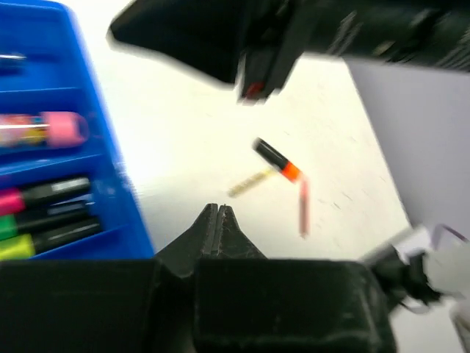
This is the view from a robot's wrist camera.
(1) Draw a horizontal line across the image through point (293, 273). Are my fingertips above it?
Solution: Yes.
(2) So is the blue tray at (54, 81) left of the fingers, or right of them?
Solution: Left.
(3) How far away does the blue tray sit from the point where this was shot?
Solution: 364 millimetres.
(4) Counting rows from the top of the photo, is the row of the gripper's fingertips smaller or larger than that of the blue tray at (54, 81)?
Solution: Larger.
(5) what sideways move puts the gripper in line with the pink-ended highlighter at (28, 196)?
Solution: 206 millimetres left.
